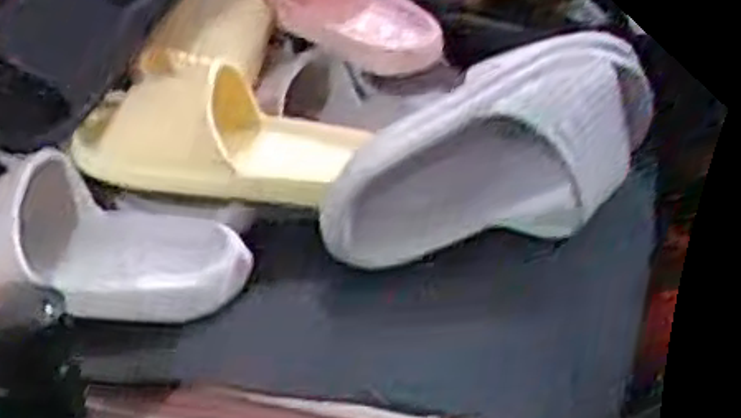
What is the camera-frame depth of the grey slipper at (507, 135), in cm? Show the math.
Edges: (319, 211), (652, 108)
Real span across the view ≈ 24.7 cm
Span in pixels = sqrt((652 - 319)^2 + (211 - 108)^2) = 349 px
Focal length ≈ 1010 px
Depth = focal length * real span / span in pixels = 1010 * 24.7 / 349 = 71.5 cm
